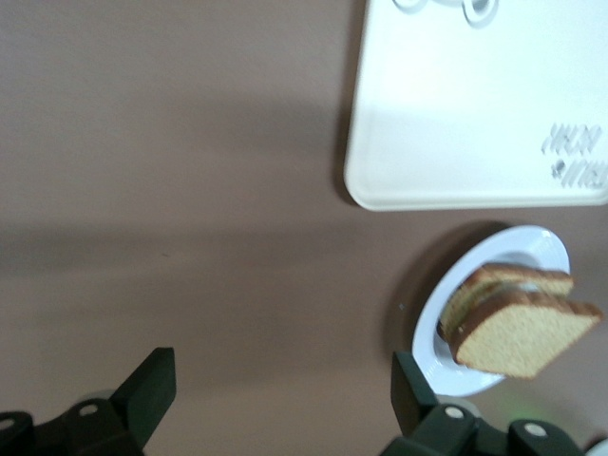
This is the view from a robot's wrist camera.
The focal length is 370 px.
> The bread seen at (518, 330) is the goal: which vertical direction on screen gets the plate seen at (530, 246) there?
Down
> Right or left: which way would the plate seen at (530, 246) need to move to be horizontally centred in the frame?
Left
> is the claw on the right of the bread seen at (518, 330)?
No
